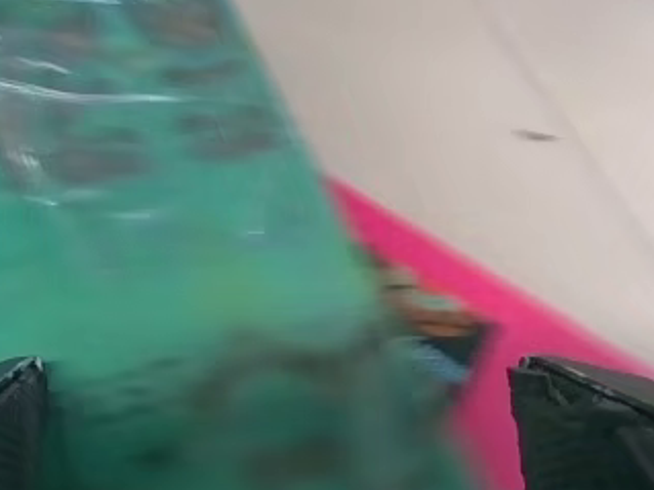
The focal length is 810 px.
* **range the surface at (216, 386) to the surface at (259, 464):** 0.012 m
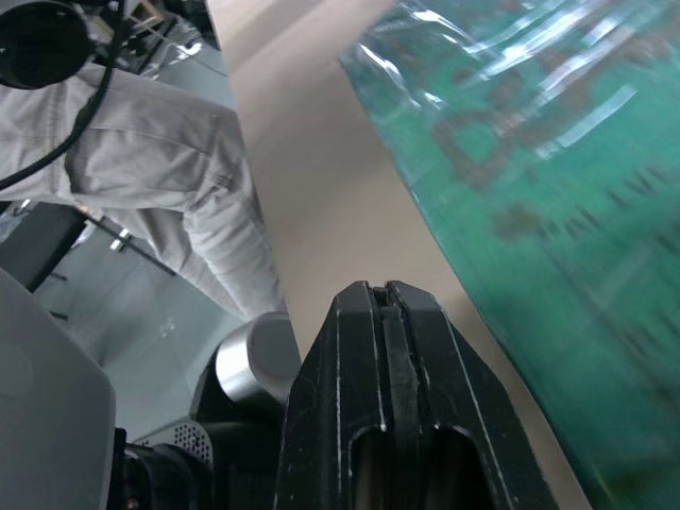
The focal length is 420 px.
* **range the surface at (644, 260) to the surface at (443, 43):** 0.131 m
